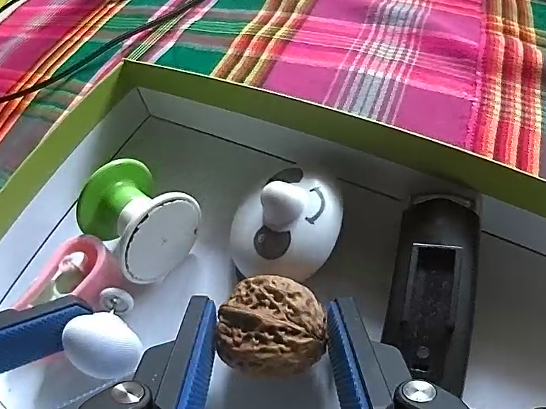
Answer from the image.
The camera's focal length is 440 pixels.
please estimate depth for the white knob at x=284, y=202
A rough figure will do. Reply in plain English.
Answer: The estimated depth of the white knob at x=284, y=202 from the camera is 13 cm.
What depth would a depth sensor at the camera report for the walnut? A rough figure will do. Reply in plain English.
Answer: From where the picture was taken, the walnut is about 10 cm away.
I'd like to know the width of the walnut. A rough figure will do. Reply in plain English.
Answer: For the walnut, the width is 3 cm.
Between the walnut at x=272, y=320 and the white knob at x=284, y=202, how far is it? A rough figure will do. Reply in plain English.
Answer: The real-world distance between the white knob at x=284, y=202 and the walnut at x=272, y=320 is approximately 4 cm.
